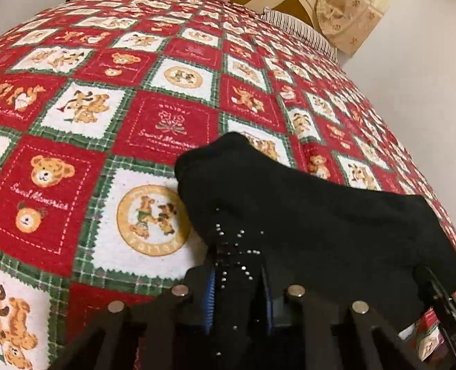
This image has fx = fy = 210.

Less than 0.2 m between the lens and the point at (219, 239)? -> yes
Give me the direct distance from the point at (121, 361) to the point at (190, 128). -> 0.187 m
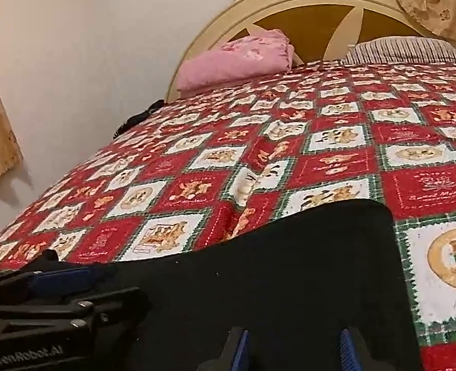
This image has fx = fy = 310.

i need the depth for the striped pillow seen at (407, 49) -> 1.182 m
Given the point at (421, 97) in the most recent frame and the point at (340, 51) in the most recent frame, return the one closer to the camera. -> the point at (421, 97) in the most recent frame
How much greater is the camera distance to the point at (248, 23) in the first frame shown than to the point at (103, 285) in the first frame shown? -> 0.619 m
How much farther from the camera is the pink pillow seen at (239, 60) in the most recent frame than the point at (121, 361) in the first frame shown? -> 1.378 m
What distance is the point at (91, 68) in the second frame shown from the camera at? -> 2.046 m
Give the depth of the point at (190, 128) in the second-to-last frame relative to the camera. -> 0.195 m
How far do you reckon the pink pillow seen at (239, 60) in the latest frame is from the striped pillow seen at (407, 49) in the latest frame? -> 0.775 m
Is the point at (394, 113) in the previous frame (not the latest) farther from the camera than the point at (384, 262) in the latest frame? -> yes
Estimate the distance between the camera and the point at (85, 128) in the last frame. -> 1.978 m
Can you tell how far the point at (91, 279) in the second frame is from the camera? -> 0.229 m
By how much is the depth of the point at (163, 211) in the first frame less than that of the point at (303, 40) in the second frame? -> 1.473 m
